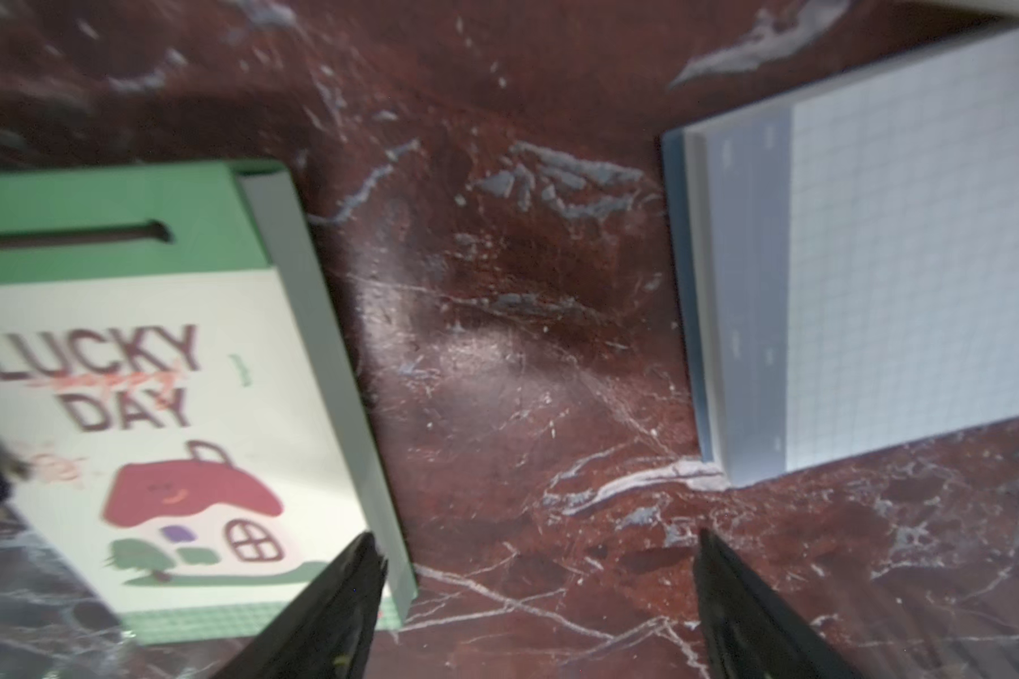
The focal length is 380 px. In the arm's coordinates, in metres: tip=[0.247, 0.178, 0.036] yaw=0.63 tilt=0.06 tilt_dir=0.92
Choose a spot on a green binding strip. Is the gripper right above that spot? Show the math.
Green binding strip: at (183, 194)
Spot straight below the gripper: (531, 459)
Offset right in the picture ~ -0.063 m
Offset up in the picture ~ 0.078 m
Picture right, in the arm's axes = (cos(yaw), sin(yaw)) = (cos(0.63), sin(0.63)) = (0.808, 0.589)
Picture up, in the arm's axes = (-sin(yaw), cos(yaw)) = (-0.589, 0.808)
Move = offset right * picture right + offset up * picture up = -0.063 * (0.808, 0.589) + 0.078 * (-0.589, 0.808) = (-0.097, 0.026) m
New position = tip + move = (0.247, 0.178) + (-0.097, 0.026) = (0.150, 0.204) m
Length of the move = sqrt((-0.097)**2 + 0.026**2) = 0.100 m
Lined up (within 0.02 m)? 0.100 >= 0.02, so no
